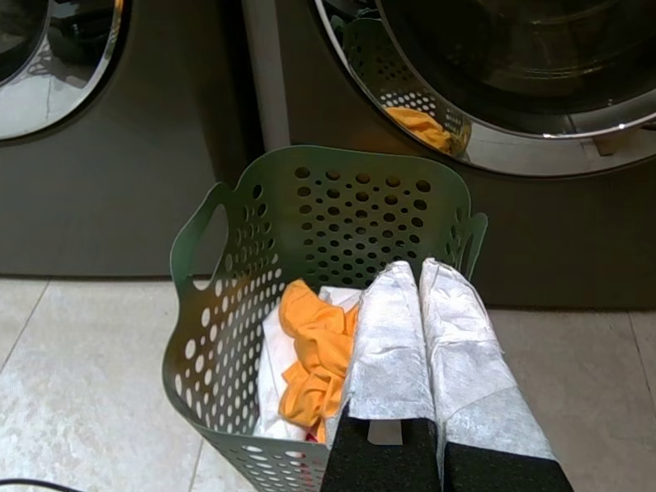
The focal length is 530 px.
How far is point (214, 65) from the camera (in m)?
0.629
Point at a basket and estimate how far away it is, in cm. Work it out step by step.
Position in the image: (394, 85)
Opposite edges: (383, 107), (417, 77)
Apparent span = √((417 − 383)² + (107 − 77)²) = 45 px
Physical span ≈ 5.1 cm
Distance = focal length × physical span ÷ apparent span = 530 × 5.1 ÷ 45 = 60.1 cm
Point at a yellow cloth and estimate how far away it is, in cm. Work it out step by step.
Position in the image: (314, 320)
Opposite edges: (301, 425), (320, 300)
Apparent span = √((320 − 301)² + (425 − 300)²) = 126 px
Physical span ≈ 16.5 cm
Distance = focal length × physical span ÷ apparent span = 530 × 16.5 ÷ 126 = 69.4 cm
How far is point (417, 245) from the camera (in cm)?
75.3
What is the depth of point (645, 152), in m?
0.622
